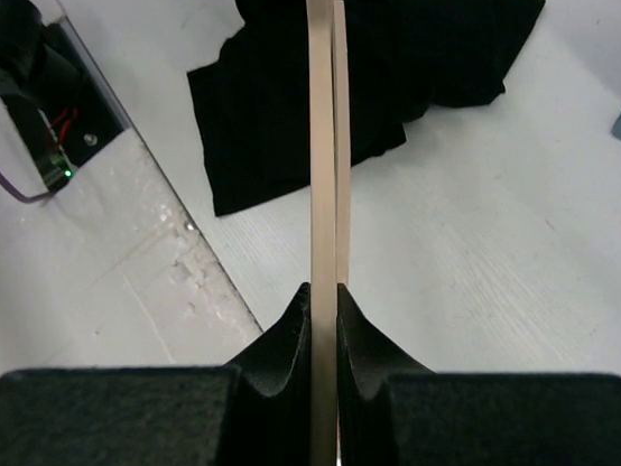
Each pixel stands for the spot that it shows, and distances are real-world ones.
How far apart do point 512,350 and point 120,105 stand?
49.8 centimetres

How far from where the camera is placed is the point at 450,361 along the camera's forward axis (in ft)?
1.269

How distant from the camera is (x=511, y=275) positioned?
15.29 inches

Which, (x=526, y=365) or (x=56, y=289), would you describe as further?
(x=56, y=289)

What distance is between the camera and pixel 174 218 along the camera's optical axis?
474mm

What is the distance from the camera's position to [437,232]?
1.350 ft

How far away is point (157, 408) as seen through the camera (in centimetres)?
3.3

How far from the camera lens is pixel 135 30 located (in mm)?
545

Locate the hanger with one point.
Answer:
[325,120]

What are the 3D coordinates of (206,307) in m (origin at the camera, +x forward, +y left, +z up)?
(0.445, 0.103, -0.074)

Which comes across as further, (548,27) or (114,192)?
(114,192)

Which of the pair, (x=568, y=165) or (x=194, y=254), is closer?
(x=568, y=165)

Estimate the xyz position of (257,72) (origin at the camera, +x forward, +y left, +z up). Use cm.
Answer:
(41.8, 5.0, 15.3)

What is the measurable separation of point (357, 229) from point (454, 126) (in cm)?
14.0

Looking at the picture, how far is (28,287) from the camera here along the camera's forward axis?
503 mm

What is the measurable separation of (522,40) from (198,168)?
14.07 inches

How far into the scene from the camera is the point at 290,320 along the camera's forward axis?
109 mm

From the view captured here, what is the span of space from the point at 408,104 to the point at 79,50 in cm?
42.3
